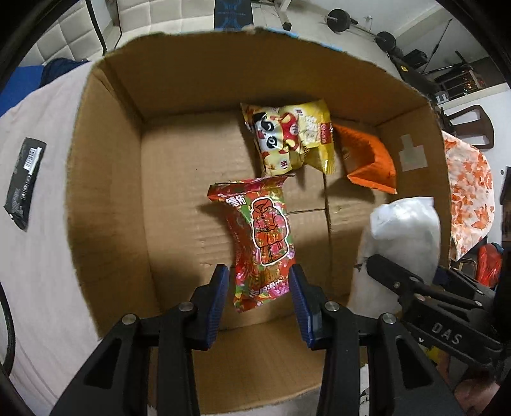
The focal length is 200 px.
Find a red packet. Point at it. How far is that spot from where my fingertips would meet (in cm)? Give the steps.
Where the fingertips would meet: at (256, 268), depth ≈ 13.1 cm
Red packet: at (262, 237), depth ≈ 16.5 cm
Forward = object depth - fingertip depth = 16.5 - 13.1 = 3.4 cm
Right of the fingertips ≈ 0.5 cm
Down from the fingertips ≈ -1.8 cm
Straight-line distance = √(forward² + right² + down²) = √(3.4² + 0.5² + (-1.8)²) = 3.9 cm
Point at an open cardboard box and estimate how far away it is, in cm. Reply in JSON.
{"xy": [105, 198], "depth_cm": 10.4}
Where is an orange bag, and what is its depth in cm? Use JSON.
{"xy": [367, 157], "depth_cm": 18.4}
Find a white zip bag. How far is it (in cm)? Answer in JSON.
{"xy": [402, 237], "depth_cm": 11.5}
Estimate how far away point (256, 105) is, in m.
0.183
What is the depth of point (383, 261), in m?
0.121
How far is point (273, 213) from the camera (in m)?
0.177
